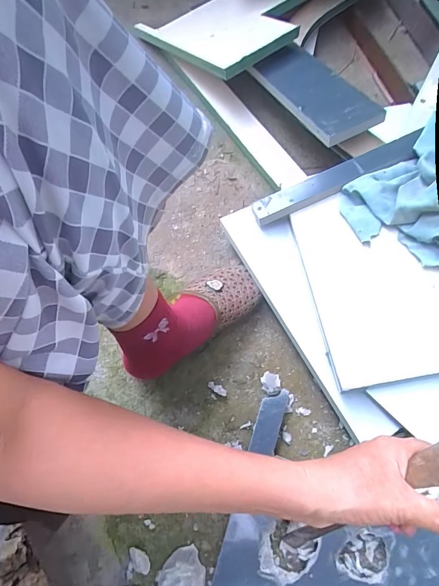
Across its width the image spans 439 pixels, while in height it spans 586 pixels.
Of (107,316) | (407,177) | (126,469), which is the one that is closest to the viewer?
(126,469)

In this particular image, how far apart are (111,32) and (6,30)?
0.08 metres

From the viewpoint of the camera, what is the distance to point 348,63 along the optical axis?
76.5cm

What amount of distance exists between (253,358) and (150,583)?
0.28 meters

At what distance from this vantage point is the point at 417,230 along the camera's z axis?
0.44 m

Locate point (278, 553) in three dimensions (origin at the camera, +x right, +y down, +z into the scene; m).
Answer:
(0.067, 0.293, 0.405)

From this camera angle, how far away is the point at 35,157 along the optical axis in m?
0.17

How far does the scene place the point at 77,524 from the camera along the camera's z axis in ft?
1.39

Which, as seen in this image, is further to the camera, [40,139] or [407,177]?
[407,177]

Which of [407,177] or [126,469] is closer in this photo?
[126,469]

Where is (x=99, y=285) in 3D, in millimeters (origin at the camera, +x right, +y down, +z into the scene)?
(-90, -5, 270)

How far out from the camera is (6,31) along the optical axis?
0.462 ft

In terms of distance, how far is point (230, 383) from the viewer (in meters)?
0.48

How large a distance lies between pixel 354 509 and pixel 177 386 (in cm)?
28.3

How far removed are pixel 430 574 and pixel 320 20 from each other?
0.95m

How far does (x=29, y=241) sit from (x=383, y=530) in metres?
0.45

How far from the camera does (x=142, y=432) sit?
0.794ft

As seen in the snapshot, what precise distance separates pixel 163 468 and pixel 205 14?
3.087ft

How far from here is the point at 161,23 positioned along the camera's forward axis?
82.0 centimetres

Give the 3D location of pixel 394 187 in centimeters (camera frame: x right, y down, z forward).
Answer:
(23.0, -13.9, 47.3)

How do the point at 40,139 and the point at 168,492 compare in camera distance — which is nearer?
the point at 40,139

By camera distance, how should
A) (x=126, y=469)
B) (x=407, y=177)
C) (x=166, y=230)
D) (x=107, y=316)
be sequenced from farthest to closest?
(x=166, y=230) > (x=407, y=177) > (x=107, y=316) > (x=126, y=469)

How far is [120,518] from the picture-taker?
0.43m
